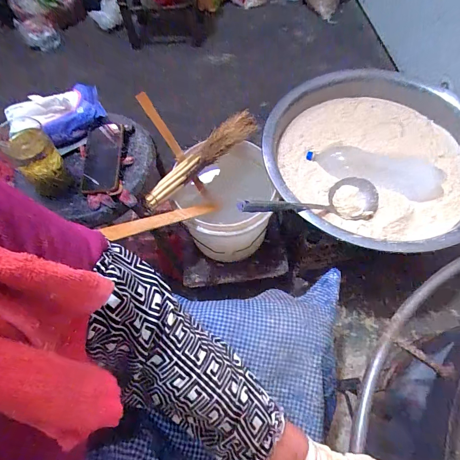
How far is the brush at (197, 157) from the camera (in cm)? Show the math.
Edges: (145, 201), (253, 116)
Actual span across the line of sight ≈ 32.6 cm
Apparent span = √((253 - 145)² + (201 - 116)²) = 137 px
Focal length ≈ 310 px
Distance from the camera = focal length · actual span / apparent span = 310 · 32.6 / 137 = 73.8 cm
